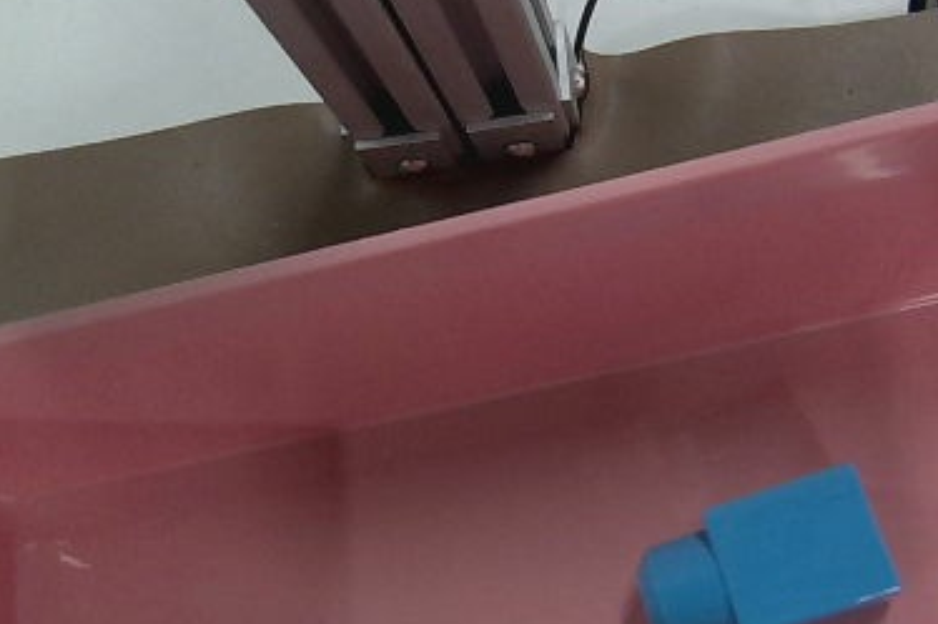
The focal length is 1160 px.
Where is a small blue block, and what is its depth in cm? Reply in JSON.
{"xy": [793, 555], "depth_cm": 27.0}
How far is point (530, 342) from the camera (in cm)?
29.8
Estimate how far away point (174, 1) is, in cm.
53.7
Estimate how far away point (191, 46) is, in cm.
52.7
